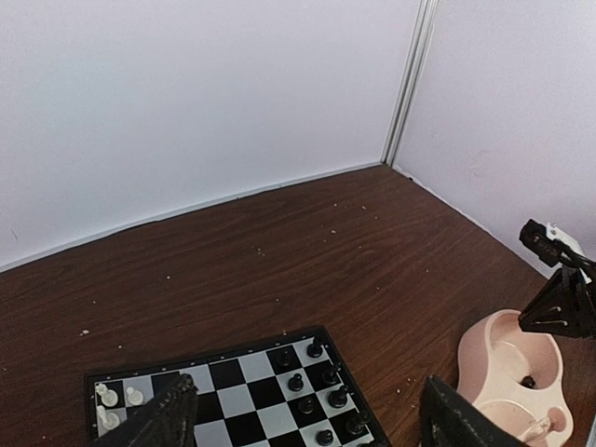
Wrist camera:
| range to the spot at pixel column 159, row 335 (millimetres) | 329 |
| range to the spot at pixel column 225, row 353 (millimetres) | 313 |
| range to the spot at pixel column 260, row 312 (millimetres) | 383 |
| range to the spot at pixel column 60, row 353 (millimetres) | 274 |
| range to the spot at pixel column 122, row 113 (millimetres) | 387 |
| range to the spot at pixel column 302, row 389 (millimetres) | 292 |
